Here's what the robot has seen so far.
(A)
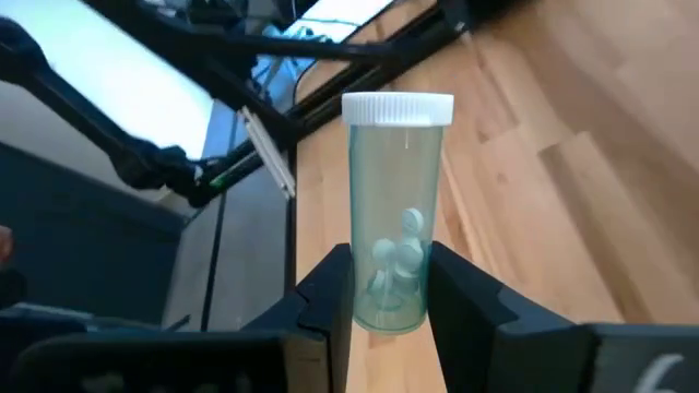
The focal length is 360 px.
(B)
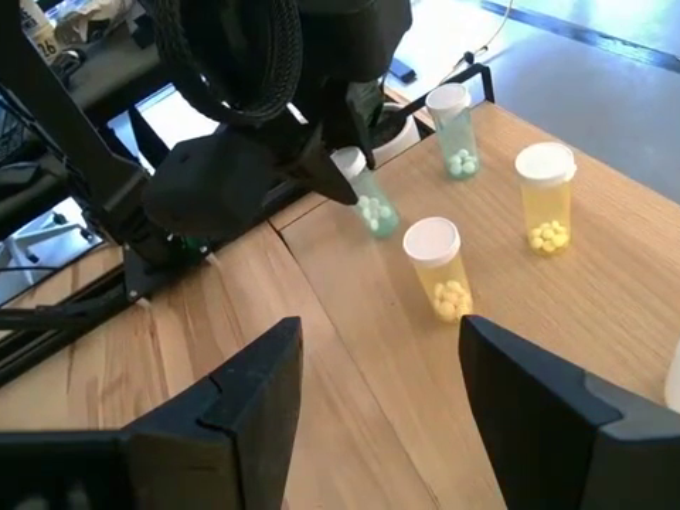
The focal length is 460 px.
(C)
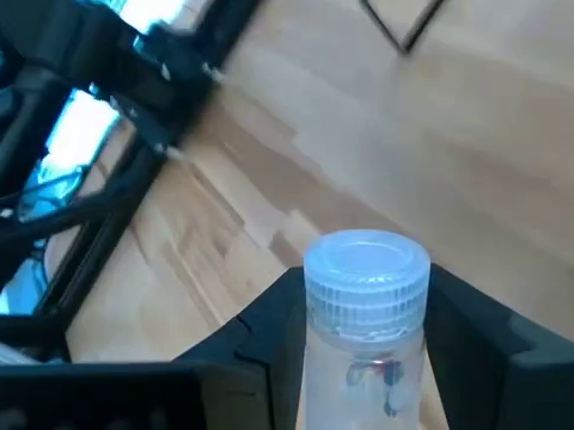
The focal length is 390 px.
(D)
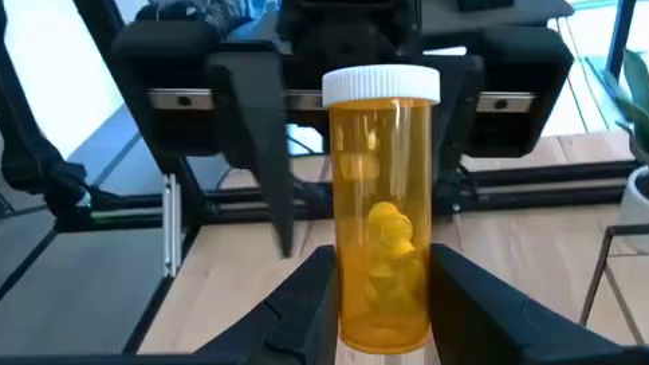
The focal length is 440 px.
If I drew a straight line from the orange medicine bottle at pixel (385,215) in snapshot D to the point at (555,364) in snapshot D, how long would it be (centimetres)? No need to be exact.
About 5 cm.
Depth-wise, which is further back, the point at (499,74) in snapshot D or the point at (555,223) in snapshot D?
That's the point at (555,223) in snapshot D.
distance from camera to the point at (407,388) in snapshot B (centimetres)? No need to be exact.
I'd estimate 24 cm.
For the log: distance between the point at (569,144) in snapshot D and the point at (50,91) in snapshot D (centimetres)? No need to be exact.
Roughly 301 cm.
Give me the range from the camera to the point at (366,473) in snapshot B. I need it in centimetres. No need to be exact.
The point at (366,473) in snapshot B sits about 36 cm away.
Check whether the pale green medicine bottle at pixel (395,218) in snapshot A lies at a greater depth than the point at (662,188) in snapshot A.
nope
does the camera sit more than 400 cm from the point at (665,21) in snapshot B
nope
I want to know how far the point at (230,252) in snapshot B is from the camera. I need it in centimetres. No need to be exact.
The camera is 61 cm from the point at (230,252) in snapshot B.
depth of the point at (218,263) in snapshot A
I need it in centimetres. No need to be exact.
About 208 cm from the camera.
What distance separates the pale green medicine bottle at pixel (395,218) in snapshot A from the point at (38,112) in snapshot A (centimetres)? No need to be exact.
Just about 285 cm.
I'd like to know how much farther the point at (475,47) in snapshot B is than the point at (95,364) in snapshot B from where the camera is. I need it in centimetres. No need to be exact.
That's about 169 cm.
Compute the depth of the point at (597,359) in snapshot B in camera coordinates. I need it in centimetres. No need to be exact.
Approximately 21 cm.
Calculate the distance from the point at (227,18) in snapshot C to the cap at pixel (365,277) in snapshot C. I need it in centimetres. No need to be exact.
Straight line: 46 cm.
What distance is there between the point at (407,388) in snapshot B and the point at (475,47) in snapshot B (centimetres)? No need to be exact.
Somewhere around 238 cm.
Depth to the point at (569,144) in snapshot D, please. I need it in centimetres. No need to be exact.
The camera is 70 cm from the point at (569,144) in snapshot D.
